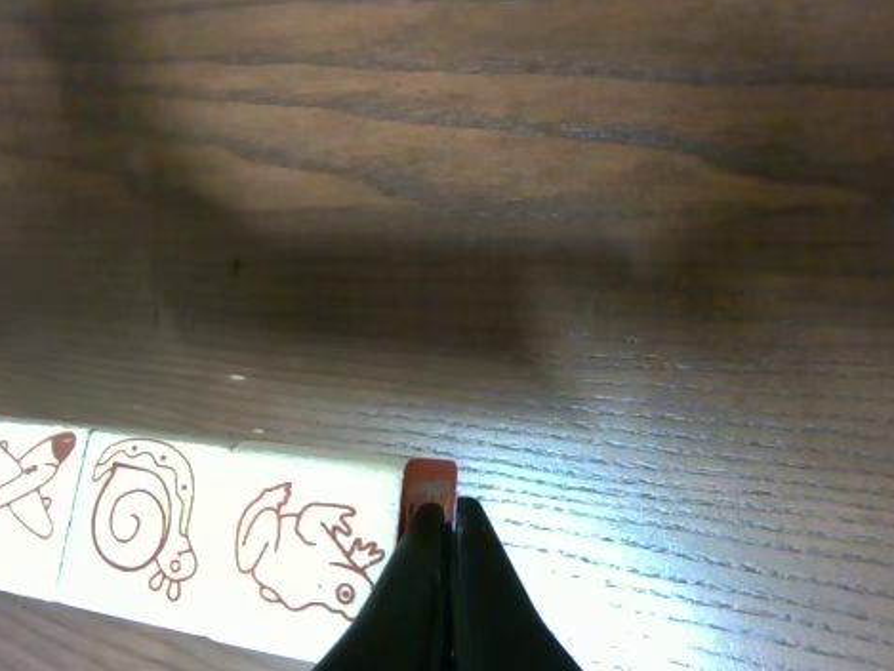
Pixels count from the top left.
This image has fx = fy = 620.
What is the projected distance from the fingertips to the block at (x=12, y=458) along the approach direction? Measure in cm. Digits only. 1.4
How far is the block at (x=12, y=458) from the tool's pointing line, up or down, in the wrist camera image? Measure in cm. up by 0.7
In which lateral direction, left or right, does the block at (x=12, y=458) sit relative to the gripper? left
